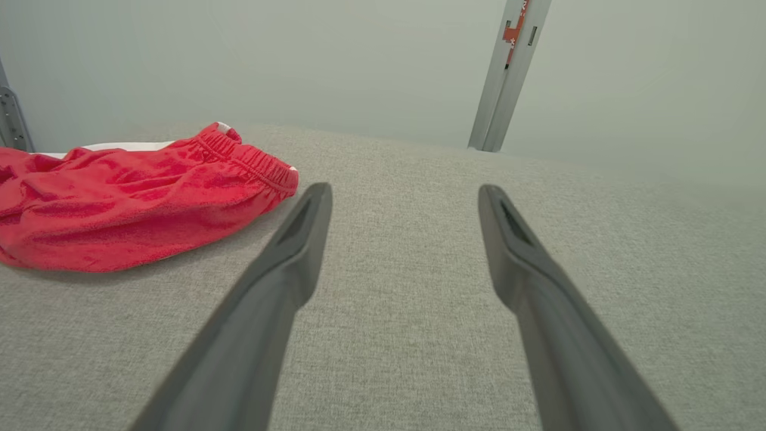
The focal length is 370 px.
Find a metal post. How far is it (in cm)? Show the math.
Location: (490, 103)
Endpoints: (500, 25), (540, 37)
Size in pixels = √((540 − 500)² + (37 − 25)²) = 42 px
True size ≈ 8.1 cm
Depth = focal length × true size / size in pixels = 370 × 8.1 / 42 = 71.4 cm
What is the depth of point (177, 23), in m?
0.68
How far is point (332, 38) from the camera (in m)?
0.69
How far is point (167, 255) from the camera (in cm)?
23.3
